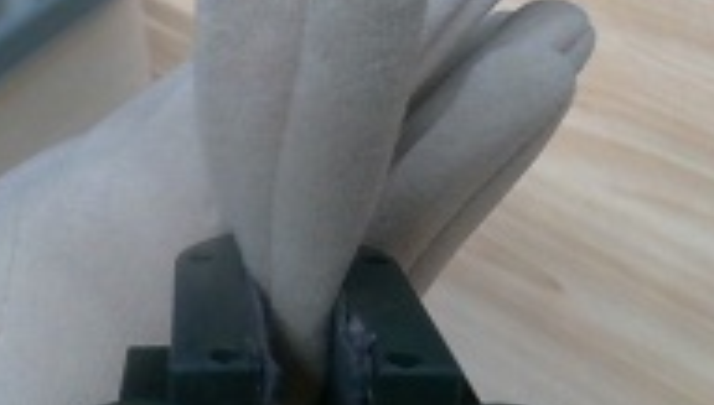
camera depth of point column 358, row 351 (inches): 3.3
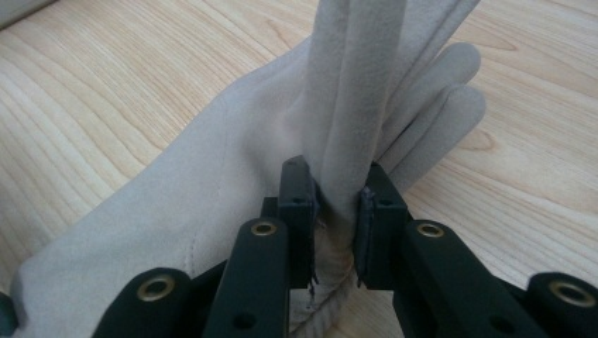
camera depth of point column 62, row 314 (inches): 3.6
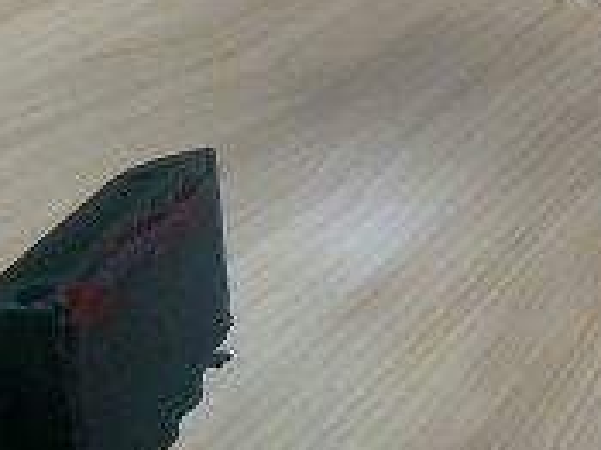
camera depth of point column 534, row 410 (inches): 8.2
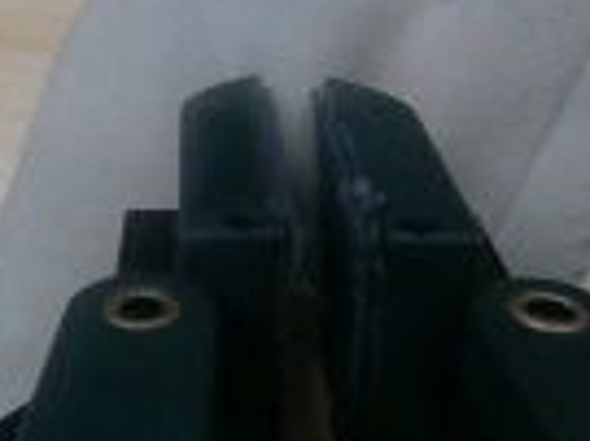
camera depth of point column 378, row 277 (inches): 3.1
